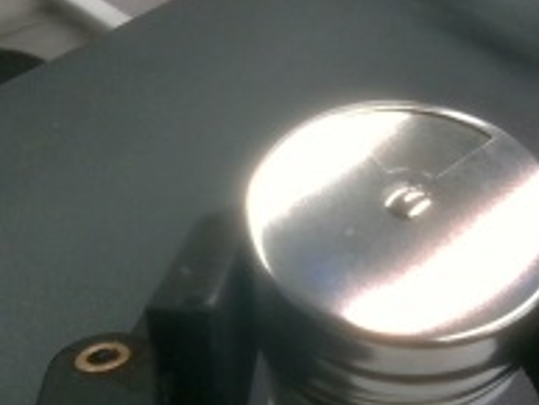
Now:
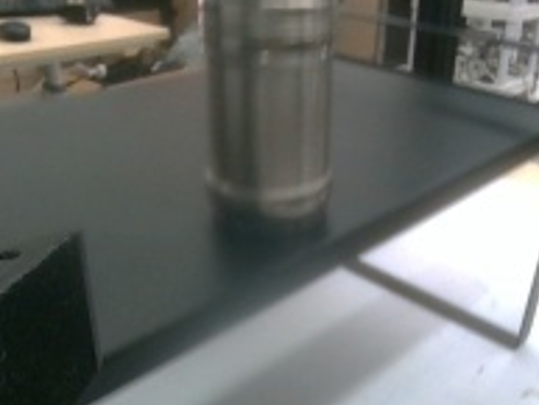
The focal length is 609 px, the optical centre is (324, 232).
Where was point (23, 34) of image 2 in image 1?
out of view
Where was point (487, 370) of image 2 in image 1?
out of view
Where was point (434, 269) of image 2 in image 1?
hidden
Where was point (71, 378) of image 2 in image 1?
on the gripper
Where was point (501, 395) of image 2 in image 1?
out of view
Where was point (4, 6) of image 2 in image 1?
out of view
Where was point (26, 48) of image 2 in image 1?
out of view
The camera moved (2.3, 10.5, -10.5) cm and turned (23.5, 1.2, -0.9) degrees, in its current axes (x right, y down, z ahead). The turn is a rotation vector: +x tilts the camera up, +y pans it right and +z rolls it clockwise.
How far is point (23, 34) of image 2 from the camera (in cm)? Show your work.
Match in image 1: out of view, so can't triangulate
Depth by eye ≈ 124.1 cm
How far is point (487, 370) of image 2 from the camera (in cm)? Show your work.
Match in image 1: out of view, so can't triangulate
Depth by eye ≈ 36.5 cm
